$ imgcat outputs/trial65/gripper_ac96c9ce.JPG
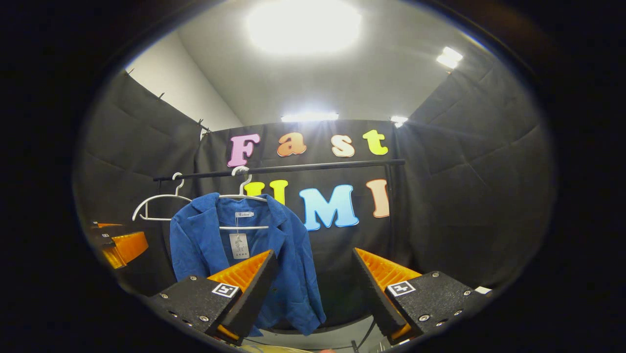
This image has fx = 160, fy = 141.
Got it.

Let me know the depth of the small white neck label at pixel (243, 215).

roughly 40.1 centimetres

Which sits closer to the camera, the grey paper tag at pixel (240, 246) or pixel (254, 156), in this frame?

the grey paper tag at pixel (240, 246)

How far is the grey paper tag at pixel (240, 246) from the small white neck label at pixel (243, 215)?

roughly 10.5 centimetres

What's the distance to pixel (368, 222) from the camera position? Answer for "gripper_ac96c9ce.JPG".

roughly 93.4 centimetres

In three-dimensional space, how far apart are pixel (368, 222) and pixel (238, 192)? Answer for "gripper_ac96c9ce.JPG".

roughly 91.3 centimetres

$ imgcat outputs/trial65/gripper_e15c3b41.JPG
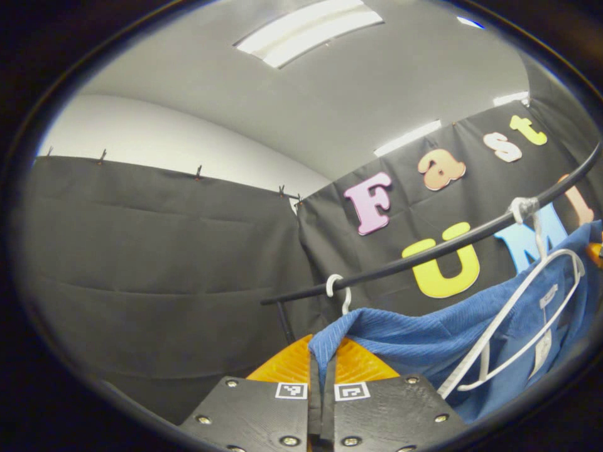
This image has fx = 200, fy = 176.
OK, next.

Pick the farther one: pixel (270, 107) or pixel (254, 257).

pixel (270, 107)

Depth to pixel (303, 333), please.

roughly 86.3 centimetres

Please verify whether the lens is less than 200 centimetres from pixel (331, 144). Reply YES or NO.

NO

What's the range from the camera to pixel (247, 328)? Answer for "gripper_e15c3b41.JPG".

roughly 75.1 centimetres

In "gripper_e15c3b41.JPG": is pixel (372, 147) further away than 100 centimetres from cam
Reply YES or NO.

YES

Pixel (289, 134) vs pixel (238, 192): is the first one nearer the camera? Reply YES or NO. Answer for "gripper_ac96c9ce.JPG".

NO

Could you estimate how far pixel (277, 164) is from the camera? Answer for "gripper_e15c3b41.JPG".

roughly 208.3 centimetres

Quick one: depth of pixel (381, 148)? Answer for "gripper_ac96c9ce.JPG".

roughly 112.8 centimetres

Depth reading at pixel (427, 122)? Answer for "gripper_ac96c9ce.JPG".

roughly 78.0 centimetres

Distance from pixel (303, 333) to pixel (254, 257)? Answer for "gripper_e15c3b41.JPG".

roughly 50.4 centimetres

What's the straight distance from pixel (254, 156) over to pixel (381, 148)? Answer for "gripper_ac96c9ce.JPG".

roughly 97.4 centimetres

